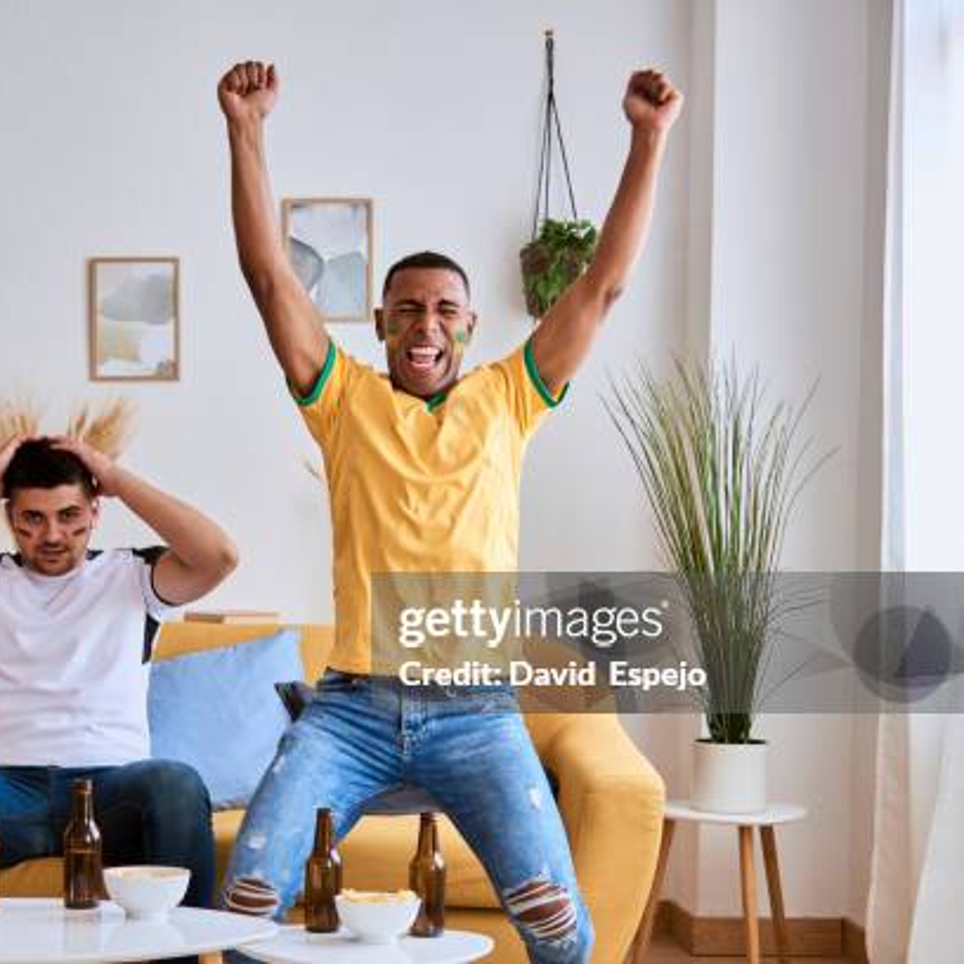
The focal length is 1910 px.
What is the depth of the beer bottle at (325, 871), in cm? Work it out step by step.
Endpoints: (327, 808), (320, 933)
Physical span ≈ 18.0 cm
Span in the image = √((327 - 320)² + (933 - 808)²) = 125 px
Distance from the camera = focal length × physical span / span in the image = 1910 × 18.0 / 125 = 275.0 cm
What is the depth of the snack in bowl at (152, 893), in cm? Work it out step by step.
Endpoints: (103, 882), (189, 882)
Physical span ≈ 12.5 cm
Span in the image = 189 - 103 = 86 px
Distance from the camera = focal length × physical span / span in the image = 1910 × 12.5 / 86 = 277.6 cm
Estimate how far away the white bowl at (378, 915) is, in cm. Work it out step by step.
Endpoints: (335, 905), (420, 906)
Physical span ≈ 11.7 cm
Span in the image = √((420 - 335)² + (906 - 905)²) = 85 px
Distance from the camera = focal length × physical span / span in the image = 1910 × 11.7 / 85 = 262.9 cm
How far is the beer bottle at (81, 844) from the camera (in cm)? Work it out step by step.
Endpoints: (82, 778), (84, 910)
Physical span ≈ 19.5 cm
Span in the image = √((84 - 82)² + (910 - 778)²) = 132 px
Distance from the camera = focal length × physical span / span in the image = 1910 × 19.5 / 132 = 282.2 cm
